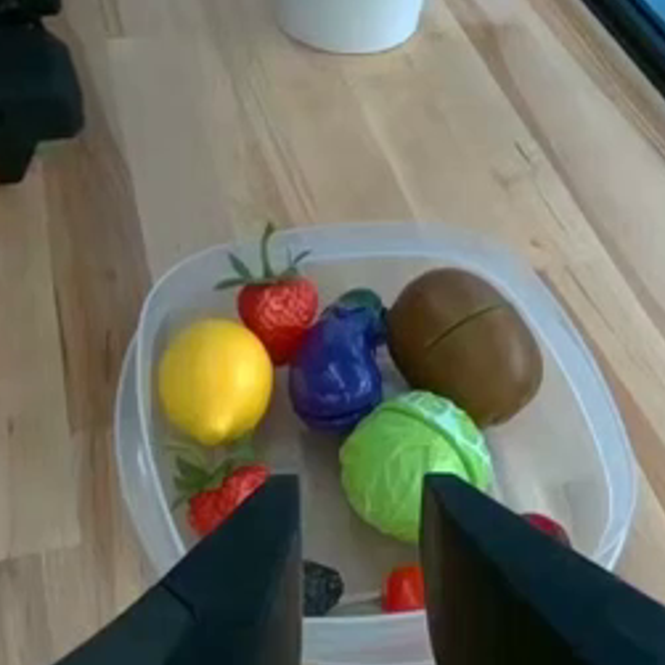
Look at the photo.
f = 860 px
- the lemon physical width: 0.041 metres.
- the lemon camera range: 0.313 metres.
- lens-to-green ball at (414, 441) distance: 0.295 metres.
